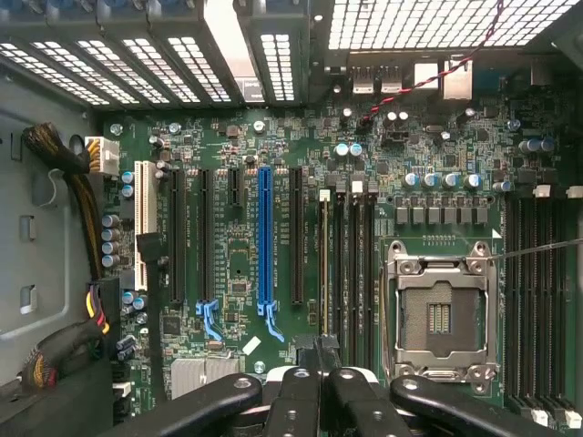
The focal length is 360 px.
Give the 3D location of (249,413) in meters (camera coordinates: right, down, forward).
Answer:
(-0.011, 0.051, 0.095)

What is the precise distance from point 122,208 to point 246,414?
0.639 ft

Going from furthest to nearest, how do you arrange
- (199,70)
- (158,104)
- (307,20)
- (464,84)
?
(158,104)
(464,84)
(199,70)
(307,20)

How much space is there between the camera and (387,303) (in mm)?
241

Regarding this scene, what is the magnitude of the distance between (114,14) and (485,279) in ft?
0.819

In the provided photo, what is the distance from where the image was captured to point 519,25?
0.595ft

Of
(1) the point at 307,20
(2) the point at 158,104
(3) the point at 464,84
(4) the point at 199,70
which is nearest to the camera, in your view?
(1) the point at 307,20

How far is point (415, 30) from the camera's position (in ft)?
0.612

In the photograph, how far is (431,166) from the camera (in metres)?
0.242

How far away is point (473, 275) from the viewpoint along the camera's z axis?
0.236m

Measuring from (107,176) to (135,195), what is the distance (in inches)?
1.21

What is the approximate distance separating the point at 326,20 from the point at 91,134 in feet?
0.583

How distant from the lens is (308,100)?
0.789ft

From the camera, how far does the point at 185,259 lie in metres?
0.250

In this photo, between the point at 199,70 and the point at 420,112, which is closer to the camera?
the point at 199,70

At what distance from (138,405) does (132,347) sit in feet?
0.139

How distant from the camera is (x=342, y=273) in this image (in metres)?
0.243

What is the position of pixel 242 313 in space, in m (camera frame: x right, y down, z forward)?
(-0.033, 0.063, 0.249)

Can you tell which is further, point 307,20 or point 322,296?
point 322,296

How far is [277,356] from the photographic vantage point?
0.811 feet

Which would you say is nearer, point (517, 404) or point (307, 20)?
point (307, 20)

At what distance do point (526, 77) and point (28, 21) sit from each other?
26.3 centimetres

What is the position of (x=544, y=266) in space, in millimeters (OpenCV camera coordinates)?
(169, 29, 236)
